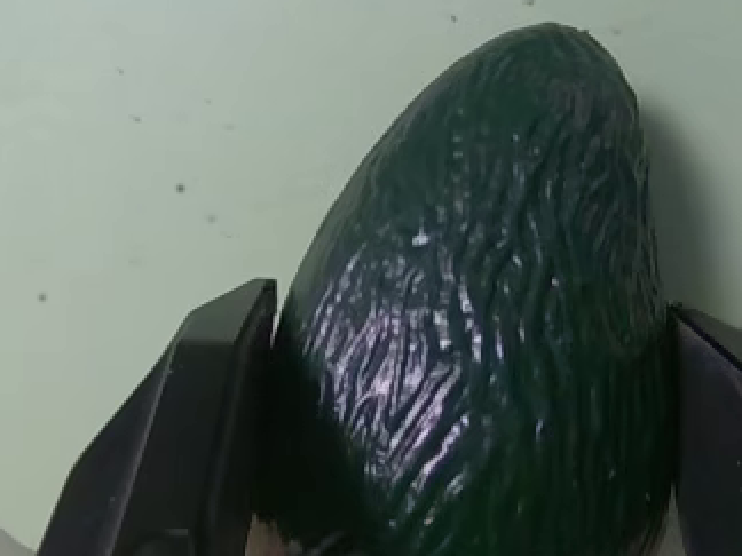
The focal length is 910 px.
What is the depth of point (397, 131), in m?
0.110
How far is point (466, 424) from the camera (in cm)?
9.3
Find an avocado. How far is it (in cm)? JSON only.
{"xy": [468, 472], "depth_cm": 9.2}
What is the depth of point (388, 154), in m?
0.107
